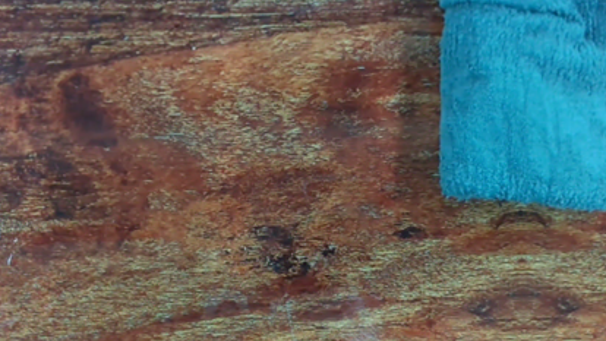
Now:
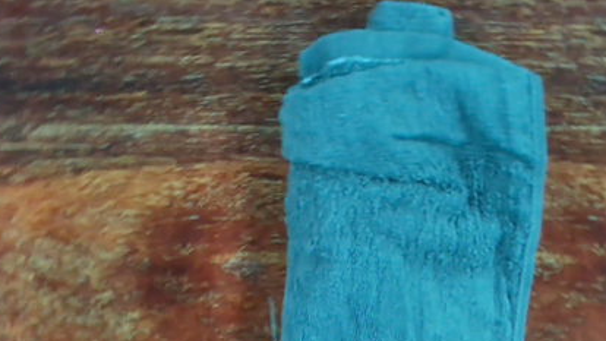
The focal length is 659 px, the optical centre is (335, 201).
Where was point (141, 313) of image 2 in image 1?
[322, 144]
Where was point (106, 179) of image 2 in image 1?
[292, 39]
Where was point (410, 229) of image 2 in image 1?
[547, 50]
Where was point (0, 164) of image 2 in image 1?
[209, 30]
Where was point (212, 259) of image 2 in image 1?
[377, 100]
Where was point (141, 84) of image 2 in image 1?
out of view
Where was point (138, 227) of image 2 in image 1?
[318, 76]
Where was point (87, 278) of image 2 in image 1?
[279, 118]
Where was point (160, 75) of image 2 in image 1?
out of view
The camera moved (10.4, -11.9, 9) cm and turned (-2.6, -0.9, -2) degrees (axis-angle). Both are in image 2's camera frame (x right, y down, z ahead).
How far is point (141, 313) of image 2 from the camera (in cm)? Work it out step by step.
In image 1: (322, 144)
Lens distortion: small
Corrected for the turn = (322, 144) rotated by (2.6, 0.9, 2) degrees = (335, 114)
Parallax in y = 114 - 313 = -199 px
Pixels from centre = 114 - 201 = -87 px
Depth = (focal length * move down - pixels from centre * move ahead) / parallax = (659 * (-11.9) - (-87) * 9) / (-199) = (-7842.1 - (-783)) / (-199) = -7059.1 / (-199) = 35.5 cm
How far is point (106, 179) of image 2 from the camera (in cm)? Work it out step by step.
In image 1: (292, 39)
Lens distortion: small
Corrected for the turn = (292, 39) rotated by (2.6, 0.9, 2) degrees = (308, 6)
Parallax in x = 308 - 106 = 202 px
Pixels from centre = 308 - 335 = -27 px
Depth = (focal length * move right - pixels from centre * move ahead) / parallax = (659 * 10.4 - (-27) * 9) / 202 = (6853.6 - (-243)) / 202 = 7096.6 / 202 = 35.1 cm
